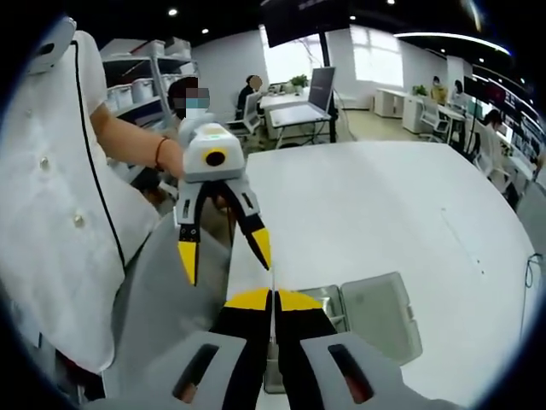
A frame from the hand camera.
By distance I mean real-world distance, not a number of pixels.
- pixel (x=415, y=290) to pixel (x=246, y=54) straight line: 486 cm
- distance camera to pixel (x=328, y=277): 30 cm
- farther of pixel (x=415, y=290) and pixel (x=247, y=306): Pixel (x=415, y=290)
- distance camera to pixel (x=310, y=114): 78 cm
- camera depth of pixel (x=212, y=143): 18 cm
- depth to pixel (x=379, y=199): 43 cm
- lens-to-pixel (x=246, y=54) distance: 309 cm
